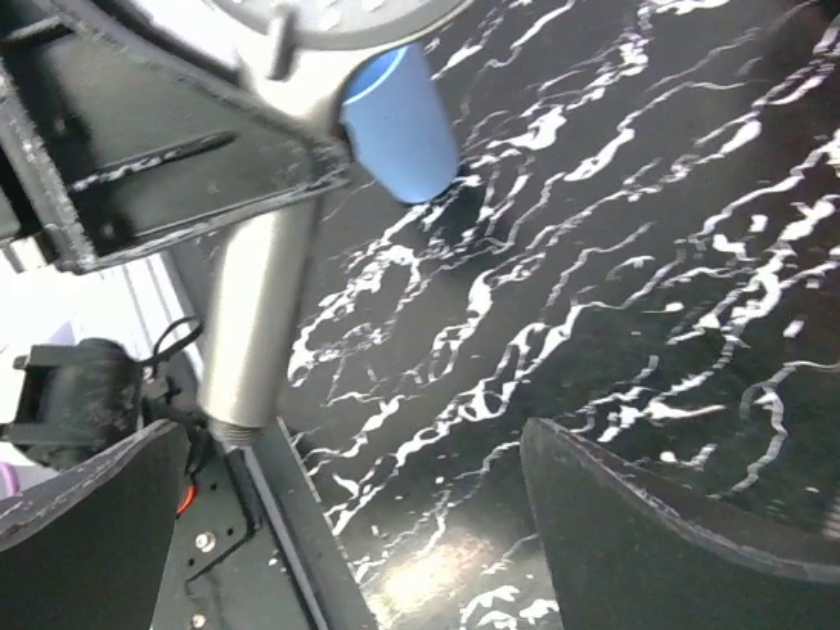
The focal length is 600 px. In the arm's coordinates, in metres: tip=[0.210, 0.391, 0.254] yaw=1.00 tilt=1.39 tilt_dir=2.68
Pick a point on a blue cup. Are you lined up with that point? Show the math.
Blue cup: pixel (396, 120)
Going straight down, the gripper lands at: (559, 559)
Offset right in the image ≈ -0.040 m
Offset up in the image ≈ 0.263 m
Image right, in the arm's axes = (cos(yaw), sin(yaw)) = (cos(1.00), sin(1.00)) = (0.540, 0.841)
Image up, in the arm's axes = (-sin(yaw), cos(yaw)) = (-0.841, 0.540)
Move = offset right · image right + offset up · image up = -0.040 · (0.540, 0.841) + 0.263 · (-0.841, 0.540) = (-0.243, 0.108) m
Goal = tip + move = (0.210, 0.391) + (-0.243, 0.108) = (-0.033, 0.499) m
Length of the move = √((-0.243)² + 0.108²) = 0.266 m
Lined up (within 0.02 m)? 0.266 ≥ 0.02, so no
